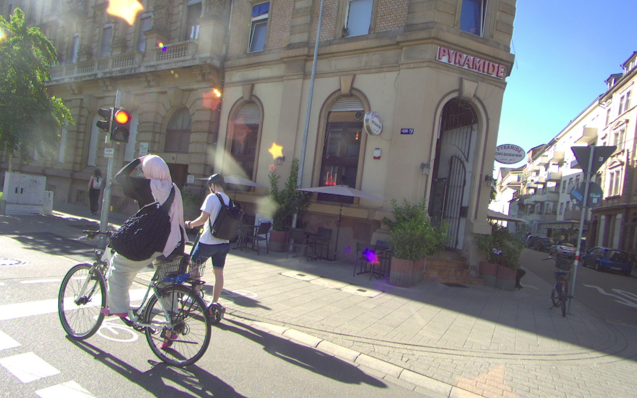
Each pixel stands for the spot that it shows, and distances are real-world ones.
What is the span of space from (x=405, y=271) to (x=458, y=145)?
16.9 feet

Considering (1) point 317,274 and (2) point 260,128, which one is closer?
(1) point 317,274

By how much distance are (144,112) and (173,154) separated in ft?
8.68

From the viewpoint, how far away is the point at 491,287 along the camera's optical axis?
9991 millimetres

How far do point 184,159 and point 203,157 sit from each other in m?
1.44

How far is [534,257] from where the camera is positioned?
88.6 ft

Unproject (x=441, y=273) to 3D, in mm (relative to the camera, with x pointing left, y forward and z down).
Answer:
(-3366, 9929, 1963)

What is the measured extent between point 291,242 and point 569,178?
47.1 metres

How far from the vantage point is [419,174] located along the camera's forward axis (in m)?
9.89

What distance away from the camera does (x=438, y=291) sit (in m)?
8.40

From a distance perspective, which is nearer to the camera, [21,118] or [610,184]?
[21,118]

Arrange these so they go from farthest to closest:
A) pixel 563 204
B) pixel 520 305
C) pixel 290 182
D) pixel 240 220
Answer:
pixel 563 204 → pixel 290 182 → pixel 520 305 → pixel 240 220

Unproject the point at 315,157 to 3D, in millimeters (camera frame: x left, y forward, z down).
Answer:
(94, 11516, -1253)

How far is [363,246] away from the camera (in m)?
8.52

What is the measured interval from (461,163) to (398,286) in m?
4.96

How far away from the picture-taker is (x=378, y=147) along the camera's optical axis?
10536mm

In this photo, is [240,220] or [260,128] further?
[260,128]

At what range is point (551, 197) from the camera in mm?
49147

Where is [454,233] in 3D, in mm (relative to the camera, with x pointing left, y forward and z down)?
(-4134, 11001, 1016)

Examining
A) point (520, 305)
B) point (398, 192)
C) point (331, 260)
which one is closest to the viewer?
point (520, 305)

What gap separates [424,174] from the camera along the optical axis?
9824 mm

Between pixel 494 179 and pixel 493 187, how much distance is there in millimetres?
261

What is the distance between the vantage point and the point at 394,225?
9.83 m
